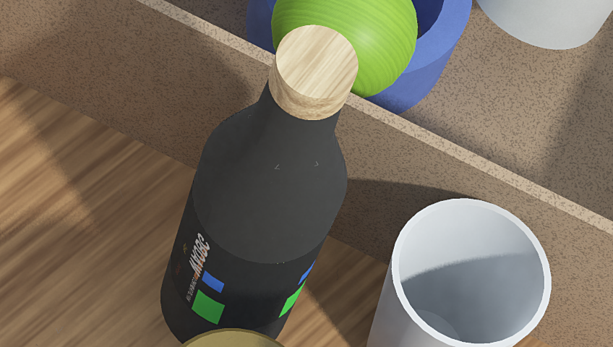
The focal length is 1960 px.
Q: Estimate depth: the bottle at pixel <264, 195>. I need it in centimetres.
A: Relative to the camera, the bottle at pixel <264, 195> sits at a depth of 75.4 cm.
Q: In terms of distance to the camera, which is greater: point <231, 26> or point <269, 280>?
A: Of point <231, 26> and point <269, 280>, the more distant from the viewpoint is point <231, 26>.
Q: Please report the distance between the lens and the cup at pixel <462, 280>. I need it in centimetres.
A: The range from the camera to the cup at pixel <462, 280> is 88.7 cm.
